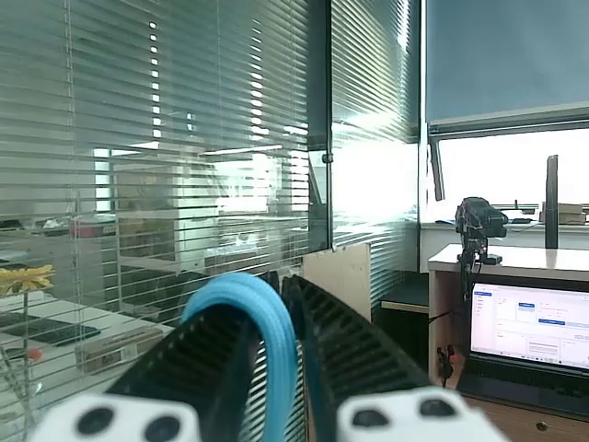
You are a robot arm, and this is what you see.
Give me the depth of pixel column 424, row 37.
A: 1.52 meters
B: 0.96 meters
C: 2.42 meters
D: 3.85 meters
C
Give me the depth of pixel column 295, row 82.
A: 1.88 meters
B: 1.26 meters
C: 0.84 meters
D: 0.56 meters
B
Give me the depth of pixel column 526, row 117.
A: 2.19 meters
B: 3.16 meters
A
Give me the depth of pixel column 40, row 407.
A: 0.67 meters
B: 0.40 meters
A
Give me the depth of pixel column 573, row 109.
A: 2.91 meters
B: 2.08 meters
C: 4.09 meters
B
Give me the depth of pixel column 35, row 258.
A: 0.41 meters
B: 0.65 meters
B
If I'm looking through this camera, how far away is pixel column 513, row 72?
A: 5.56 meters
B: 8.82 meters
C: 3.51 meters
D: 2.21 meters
D
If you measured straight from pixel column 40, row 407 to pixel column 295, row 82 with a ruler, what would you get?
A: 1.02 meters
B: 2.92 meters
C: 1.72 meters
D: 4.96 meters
A
